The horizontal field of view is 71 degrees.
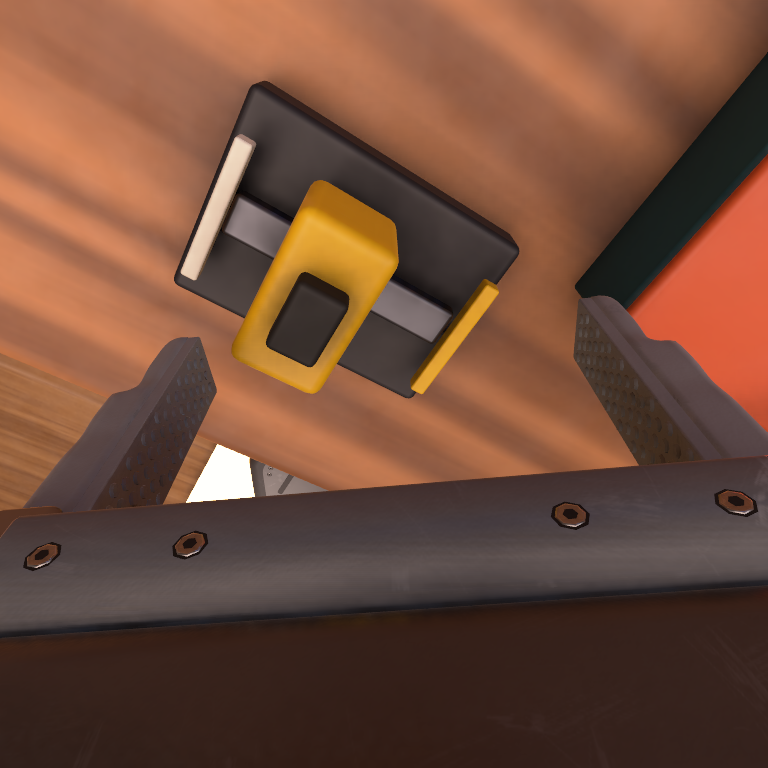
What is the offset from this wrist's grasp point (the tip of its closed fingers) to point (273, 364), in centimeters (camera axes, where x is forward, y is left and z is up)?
(0.7, 3.6, -0.5)

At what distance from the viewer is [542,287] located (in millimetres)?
231

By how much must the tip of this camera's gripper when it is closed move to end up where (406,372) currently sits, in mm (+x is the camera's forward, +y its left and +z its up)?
(67, -8, -6)

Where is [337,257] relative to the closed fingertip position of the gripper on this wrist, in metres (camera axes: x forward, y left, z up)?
(-0.011, 0.015, 0.024)

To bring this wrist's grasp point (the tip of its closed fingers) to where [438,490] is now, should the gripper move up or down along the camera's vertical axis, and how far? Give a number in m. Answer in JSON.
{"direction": "down", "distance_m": 0.026}

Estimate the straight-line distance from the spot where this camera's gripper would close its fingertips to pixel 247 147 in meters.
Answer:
0.076

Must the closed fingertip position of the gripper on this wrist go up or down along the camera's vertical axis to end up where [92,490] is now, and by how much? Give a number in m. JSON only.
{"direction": "down", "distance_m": 0.032}

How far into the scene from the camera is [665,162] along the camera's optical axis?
204mm

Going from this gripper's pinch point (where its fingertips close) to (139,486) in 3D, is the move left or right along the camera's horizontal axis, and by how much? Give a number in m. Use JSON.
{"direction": "left", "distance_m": 0.055}

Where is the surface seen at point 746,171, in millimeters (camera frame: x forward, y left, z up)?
(168, -113, 66)

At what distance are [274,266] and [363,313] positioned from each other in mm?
29

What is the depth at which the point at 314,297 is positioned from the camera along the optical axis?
148 mm

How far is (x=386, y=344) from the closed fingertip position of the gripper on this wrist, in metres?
0.059

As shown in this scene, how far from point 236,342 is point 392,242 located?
5.7cm

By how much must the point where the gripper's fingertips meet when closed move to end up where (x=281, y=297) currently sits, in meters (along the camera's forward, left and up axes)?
(-0.005, 0.032, 0.014)

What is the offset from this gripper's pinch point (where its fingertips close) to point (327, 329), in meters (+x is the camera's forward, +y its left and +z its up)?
(-0.010, 0.017, 0.004)

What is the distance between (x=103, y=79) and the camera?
0.188m

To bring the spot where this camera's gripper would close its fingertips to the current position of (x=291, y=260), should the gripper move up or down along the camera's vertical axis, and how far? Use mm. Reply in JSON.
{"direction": "up", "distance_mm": 24}

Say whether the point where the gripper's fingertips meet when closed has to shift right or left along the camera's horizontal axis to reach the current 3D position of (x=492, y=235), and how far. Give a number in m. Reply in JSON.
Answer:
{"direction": "right", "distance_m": 0.039}

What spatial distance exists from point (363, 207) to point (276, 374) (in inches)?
2.39
